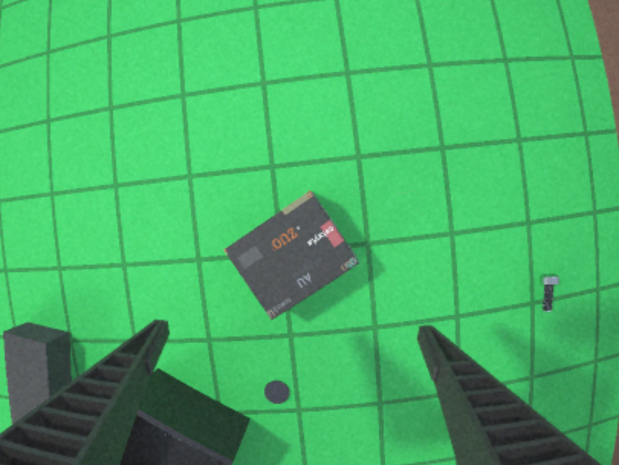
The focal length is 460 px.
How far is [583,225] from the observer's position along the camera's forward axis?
0.301m

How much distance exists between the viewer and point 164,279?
0.318 meters

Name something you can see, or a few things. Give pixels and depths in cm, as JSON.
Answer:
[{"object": "coin", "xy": [277, 392], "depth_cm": 31.8}, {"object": "box", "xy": [292, 256], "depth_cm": 27.1}, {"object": "bolt", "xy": [549, 289], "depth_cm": 29.5}, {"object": "block", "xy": [35, 366], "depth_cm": 29.3}]

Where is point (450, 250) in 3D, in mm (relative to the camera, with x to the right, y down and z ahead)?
(97, 13, 307)

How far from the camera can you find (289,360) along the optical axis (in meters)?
0.318

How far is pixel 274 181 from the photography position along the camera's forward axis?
0.309 meters

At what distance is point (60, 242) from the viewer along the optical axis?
321 mm

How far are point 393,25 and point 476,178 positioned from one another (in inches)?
4.83

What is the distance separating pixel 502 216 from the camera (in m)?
0.304

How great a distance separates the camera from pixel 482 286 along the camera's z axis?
0.308m

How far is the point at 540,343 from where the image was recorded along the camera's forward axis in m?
0.309

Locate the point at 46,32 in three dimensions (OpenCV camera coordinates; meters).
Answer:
(-0.219, -0.162, 0.309)
